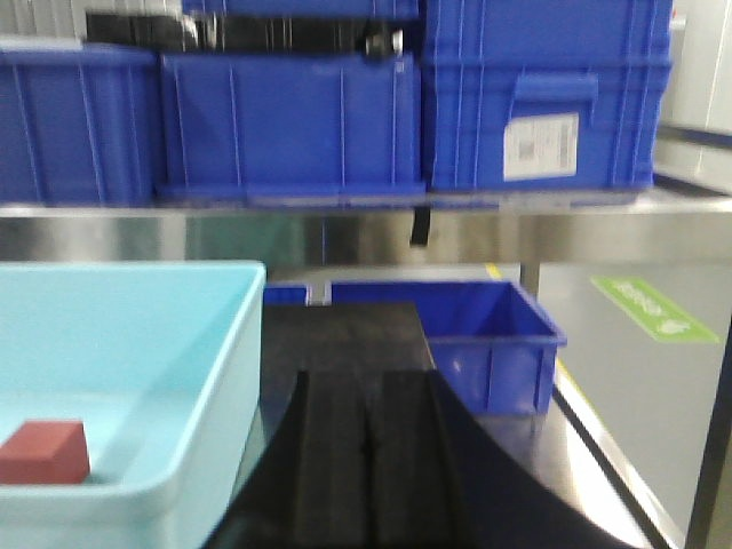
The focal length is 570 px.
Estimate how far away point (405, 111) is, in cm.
73.6
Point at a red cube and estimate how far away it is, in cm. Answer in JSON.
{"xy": [44, 452], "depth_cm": 30.4}
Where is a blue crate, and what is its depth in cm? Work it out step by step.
Location: (80, 108)
Edges: (82, 47), (82, 203)
Size in the image = 203 - 47 = 156 px
True size ≈ 16.5 cm
Distance = focal length × true size / size in the image = 570 × 16.5 / 156 = 60.3 cm
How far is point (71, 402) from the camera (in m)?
0.418
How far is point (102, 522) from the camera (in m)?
0.189
